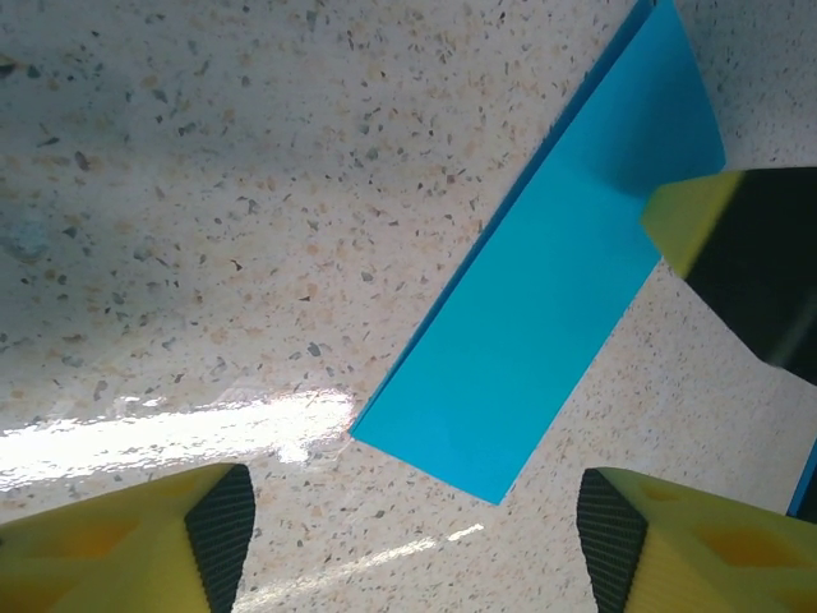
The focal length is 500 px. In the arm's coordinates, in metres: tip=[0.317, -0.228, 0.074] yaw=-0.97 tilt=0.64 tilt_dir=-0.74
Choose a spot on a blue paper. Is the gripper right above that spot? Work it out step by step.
Blue paper: at (469, 401)
Going straight down, the gripper lands at: (285, 366)
Offset right in the picture ≈ 0.071 m
Offset up in the picture ≈ -0.035 m
Picture right, in the arm's axes = (cos(yaw), sin(yaw)) = (cos(-0.97), sin(-0.97)) = (0.565, -0.825)
Picture up, in the arm's axes = (-sin(yaw), cos(yaw)) = (0.825, 0.565)
Move = offset right × picture right + offset up × picture up = 0.071 × (0.565, -0.825) + (-0.035) × (0.825, 0.565) = (0.011, -0.078) m
Target = tip + move = (0.317, -0.228) + (0.011, -0.078) = (0.328, -0.306) m
Distance to move = √(0.011² + (-0.078)²) = 0.079 m
Lined up (within 0.02 m)? 0.079 ≥ 0.02, so no
